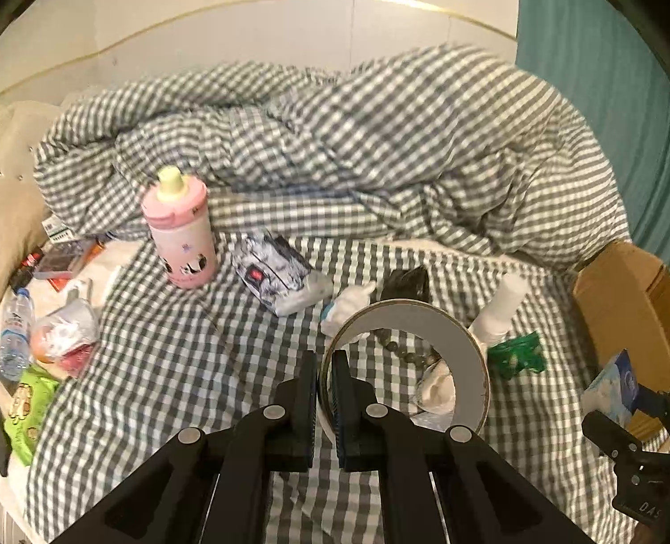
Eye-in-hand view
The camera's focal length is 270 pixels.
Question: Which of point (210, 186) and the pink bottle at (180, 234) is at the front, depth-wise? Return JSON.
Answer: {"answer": "pink bottle at (180, 234)"}

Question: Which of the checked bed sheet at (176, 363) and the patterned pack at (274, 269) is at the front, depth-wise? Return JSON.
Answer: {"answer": "checked bed sheet"}

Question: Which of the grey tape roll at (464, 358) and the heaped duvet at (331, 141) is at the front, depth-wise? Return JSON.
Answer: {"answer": "grey tape roll"}

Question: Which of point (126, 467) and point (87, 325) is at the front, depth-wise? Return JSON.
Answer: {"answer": "point (126, 467)"}

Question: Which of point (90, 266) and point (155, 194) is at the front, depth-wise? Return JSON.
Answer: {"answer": "point (155, 194)"}

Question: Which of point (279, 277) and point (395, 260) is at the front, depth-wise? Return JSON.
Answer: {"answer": "point (279, 277)"}

